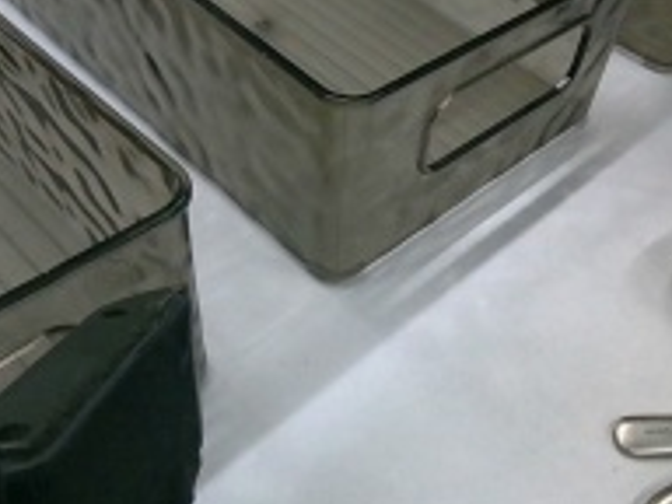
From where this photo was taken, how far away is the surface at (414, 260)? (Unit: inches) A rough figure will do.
around 10 in

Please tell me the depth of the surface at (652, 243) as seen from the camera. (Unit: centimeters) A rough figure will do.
around 27 cm

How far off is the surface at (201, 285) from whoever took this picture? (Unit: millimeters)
around 251 mm

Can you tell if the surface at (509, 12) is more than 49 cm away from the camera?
nope

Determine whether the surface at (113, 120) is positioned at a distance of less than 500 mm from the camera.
yep

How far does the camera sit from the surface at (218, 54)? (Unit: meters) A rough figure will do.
around 0.23 m

